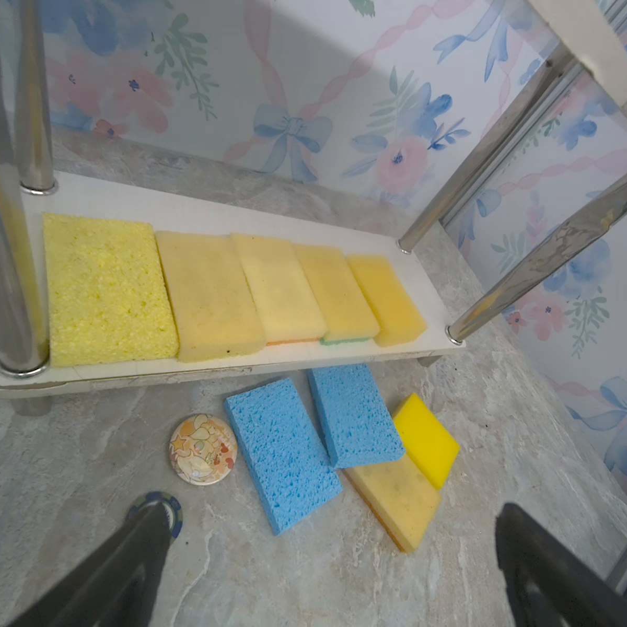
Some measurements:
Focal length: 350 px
Question: Hooking the pale yellow sponge seen at (111,312) and towing it leftward across the picture would take it which way, away from the centre or toward the centre?
A. away from the centre
B. toward the centre
Answer: A. away from the centre

Question: Imagine wiping the image blank with a sideways stroke beginning at the right border. Does the bright yellow sponge seen at (431,447) vanish ahead of the centre point?
A. no
B. yes
Answer: B. yes

Question: Someone behind the camera has a finger on the blue sponge seen at (285,453). Should I tell them to slide it right or left to reach the pale yellow sponge seen at (111,312)?
A. left
B. right
Answer: A. left

Question: If each half of the frame held a separate inventory, which half's inventory, left or right, would contain the bright yellow sponge seen at (431,447)?
A. right
B. left
Answer: A. right

Question: After exchanging the positions of the pale yellow sponge seen at (111,312) and the bright yellow sponge seen at (431,447), would the camera see the bright yellow sponge seen at (431,447) as the more distant of the two?
A. yes
B. no
Answer: B. no

